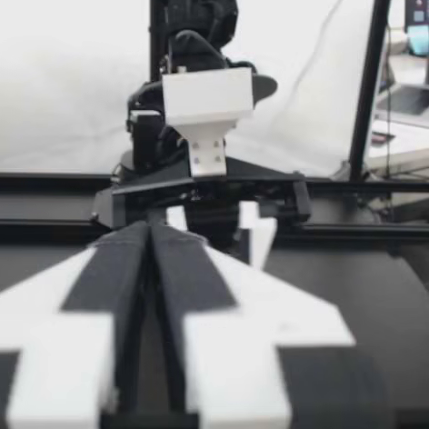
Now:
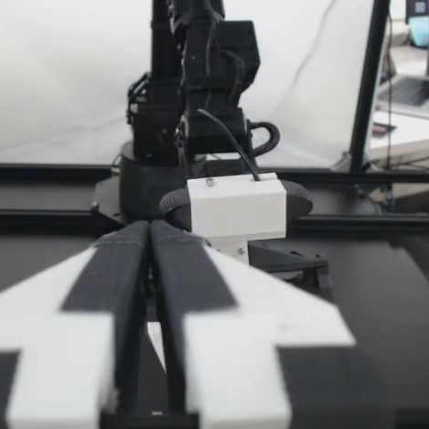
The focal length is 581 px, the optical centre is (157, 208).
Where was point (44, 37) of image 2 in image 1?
[44, 47]
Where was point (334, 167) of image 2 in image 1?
[334, 176]
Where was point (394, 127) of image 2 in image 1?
[393, 136]
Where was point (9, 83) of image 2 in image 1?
[9, 93]
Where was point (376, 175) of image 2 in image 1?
[375, 185]
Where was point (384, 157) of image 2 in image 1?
[384, 166]
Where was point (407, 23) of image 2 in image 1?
[406, 31]
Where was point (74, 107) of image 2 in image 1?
[74, 117]
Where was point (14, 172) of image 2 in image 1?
[15, 181]
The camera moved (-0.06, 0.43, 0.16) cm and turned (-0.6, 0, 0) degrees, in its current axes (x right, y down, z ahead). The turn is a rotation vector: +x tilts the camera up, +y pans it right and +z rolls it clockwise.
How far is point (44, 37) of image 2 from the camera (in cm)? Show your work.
Same point in image 1: (44, 47)
Lens distortion: small
Without the rotation = (44, 47) rotated by (0.6, 0, 0) degrees = (44, 40)
Disparity in y = 40 - 37 = 3 px, too small to triangulate
Depth by eye ≈ 82.3 cm
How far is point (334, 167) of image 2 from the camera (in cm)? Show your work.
Same point in image 1: (334, 176)
Lens distortion: small
Without the rotation = (334, 176) rotated by (0.6, 0, 0) degrees = (334, 170)
Disparity in y = 170 - 167 = 3 px, too small to triangulate
Depth by eye ≈ 93.1 cm
